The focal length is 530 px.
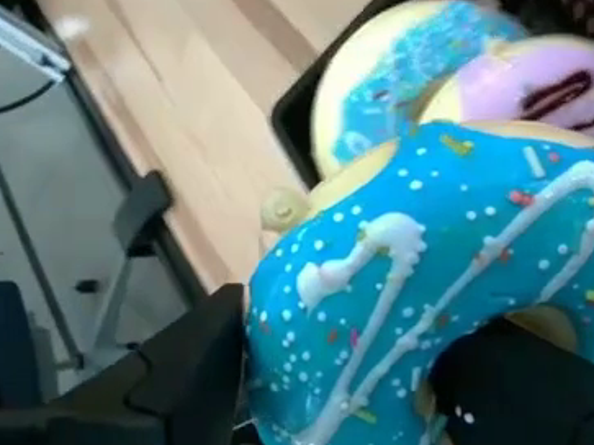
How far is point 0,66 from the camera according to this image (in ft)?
1.51

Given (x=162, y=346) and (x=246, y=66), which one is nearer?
(x=162, y=346)

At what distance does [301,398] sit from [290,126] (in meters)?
0.13

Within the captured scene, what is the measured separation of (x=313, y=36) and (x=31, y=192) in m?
2.10

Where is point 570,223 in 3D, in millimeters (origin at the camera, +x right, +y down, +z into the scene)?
(39, 0, 77)

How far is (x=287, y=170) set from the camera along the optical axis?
270mm

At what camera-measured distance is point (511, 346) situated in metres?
0.08

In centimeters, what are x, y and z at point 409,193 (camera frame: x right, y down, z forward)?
(1.6, -0.4, 7.8)

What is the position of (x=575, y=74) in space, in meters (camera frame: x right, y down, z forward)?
(0.072, -0.038, 0.137)

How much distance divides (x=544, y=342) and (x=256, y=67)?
9.14 inches

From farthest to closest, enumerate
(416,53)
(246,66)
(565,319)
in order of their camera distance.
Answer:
(246,66) → (416,53) → (565,319)

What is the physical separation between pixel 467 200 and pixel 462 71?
0.09 m

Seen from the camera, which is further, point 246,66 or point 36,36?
point 36,36

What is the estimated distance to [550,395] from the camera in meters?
0.07

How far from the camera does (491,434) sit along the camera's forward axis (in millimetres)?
79

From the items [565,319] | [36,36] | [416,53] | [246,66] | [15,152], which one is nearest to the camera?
[565,319]

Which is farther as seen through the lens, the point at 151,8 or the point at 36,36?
the point at 36,36

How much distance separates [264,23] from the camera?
0.28 metres

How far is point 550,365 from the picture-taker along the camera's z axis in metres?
0.07

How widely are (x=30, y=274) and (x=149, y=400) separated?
228.9 cm

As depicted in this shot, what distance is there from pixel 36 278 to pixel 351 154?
2.19 metres

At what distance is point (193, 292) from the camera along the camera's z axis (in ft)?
1.04

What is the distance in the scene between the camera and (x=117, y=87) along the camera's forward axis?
0.36m
